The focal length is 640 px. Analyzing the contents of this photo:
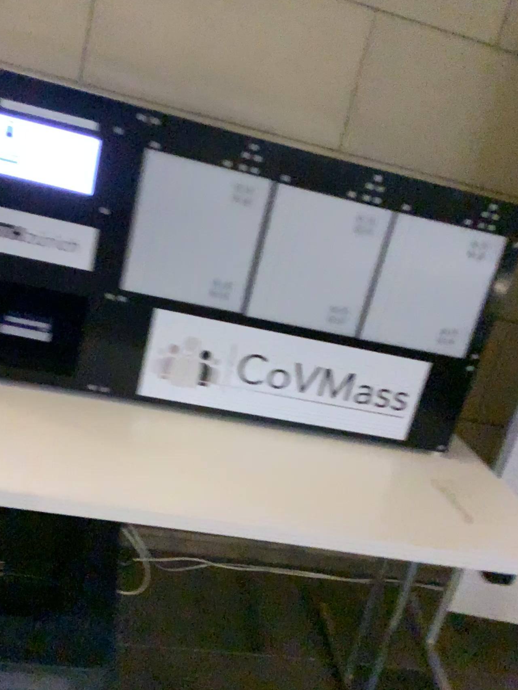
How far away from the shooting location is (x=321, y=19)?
1.80 metres

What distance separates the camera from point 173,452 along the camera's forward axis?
1.05 meters

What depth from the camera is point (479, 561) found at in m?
0.98

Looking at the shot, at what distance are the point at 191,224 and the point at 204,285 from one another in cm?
11

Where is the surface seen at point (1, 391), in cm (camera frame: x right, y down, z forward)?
(-44, 8, 110)

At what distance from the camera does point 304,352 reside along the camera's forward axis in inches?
47.3

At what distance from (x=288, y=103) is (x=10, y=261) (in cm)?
109

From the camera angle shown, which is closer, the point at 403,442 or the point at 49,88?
the point at 49,88

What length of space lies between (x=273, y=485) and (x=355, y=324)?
0.35 metres

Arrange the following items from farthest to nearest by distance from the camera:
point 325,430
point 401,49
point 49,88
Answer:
point 401,49
point 325,430
point 49,88

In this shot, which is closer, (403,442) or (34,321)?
(34,321)

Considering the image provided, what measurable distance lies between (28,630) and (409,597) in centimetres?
116

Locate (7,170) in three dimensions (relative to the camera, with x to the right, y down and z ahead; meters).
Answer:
(-0.40, -0.28, 1.03)

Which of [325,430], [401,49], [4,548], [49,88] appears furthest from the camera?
[401,49]

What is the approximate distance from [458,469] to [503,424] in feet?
2.93

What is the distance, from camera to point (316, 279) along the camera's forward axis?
3.84 feet

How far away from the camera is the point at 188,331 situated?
1.15 metres

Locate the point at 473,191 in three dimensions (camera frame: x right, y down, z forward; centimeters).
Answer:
(67, -48, 202)

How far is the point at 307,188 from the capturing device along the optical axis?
3.66 feet

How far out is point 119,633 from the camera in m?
1.16

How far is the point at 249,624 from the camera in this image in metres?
1.75

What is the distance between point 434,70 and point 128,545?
1.67 metres

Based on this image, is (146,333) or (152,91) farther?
(152,91)
